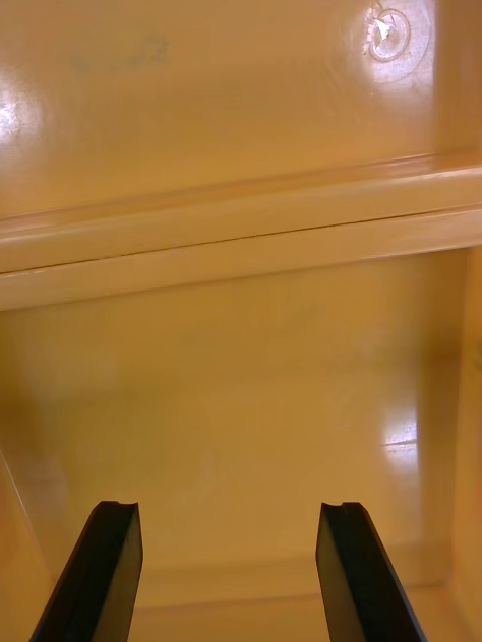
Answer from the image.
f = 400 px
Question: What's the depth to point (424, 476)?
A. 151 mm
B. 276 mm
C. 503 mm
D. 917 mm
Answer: B

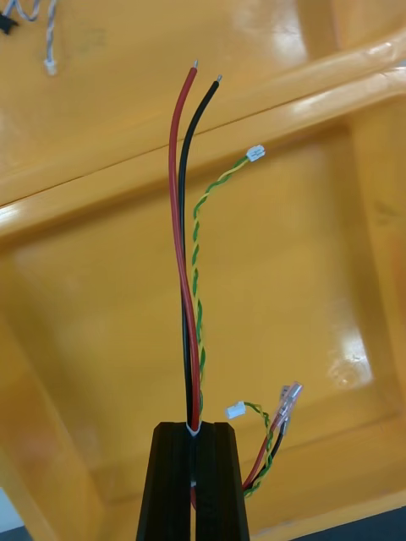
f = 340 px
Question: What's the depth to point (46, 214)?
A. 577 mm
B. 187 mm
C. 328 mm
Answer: B

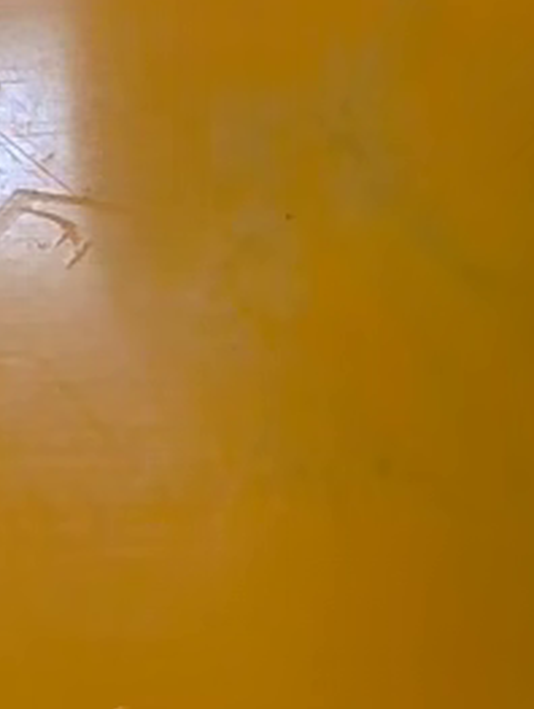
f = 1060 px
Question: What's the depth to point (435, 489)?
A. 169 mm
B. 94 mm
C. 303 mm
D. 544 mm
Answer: B

